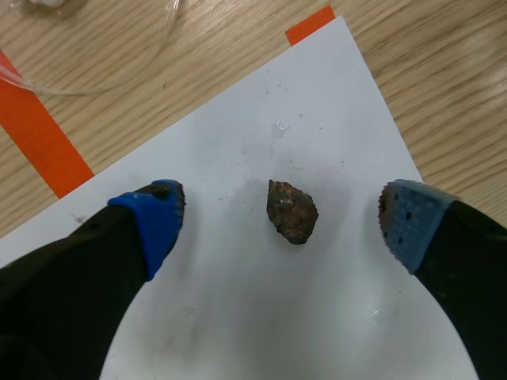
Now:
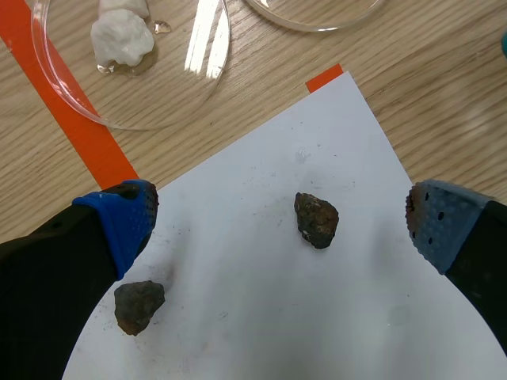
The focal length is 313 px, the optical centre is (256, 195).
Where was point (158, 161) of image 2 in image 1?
[100, 134]
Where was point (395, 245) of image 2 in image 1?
hidden
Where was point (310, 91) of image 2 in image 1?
[291, 43]
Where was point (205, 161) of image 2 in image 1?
[159, 135]
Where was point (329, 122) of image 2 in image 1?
[314, 85]
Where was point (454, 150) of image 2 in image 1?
[470, 122]
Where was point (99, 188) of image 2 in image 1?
[32, 167]
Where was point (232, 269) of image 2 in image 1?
[197, 262]
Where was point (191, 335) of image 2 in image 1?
[153, 331]
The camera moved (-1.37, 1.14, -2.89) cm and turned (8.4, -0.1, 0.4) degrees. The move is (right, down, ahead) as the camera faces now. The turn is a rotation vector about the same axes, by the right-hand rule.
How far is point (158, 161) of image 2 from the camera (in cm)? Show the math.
Same point in image 1: (100, 134)
Lens distortion: small
Without the rotation = (100, 134) rotated by (-8.4, 0.1, -0.4) degrees = (103, 182)
Parallax in x = 103 − 158 = -55 px
Pixels from centre = 103 − 256 = -153 px
Depth = (focal length × move right − pixels from centre × move ahead) ÷ parallax = (313 × (-1.37) − (-153) × (-2.89)) ÷ (-55) = (-428.81 − 442.17) ÷ (-55) = -870.98 ÷ (-55) = 15.8 cm
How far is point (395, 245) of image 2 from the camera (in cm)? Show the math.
Same point in image 1: hidden, so can't triangulate
Depth ≈ 16.2 cm
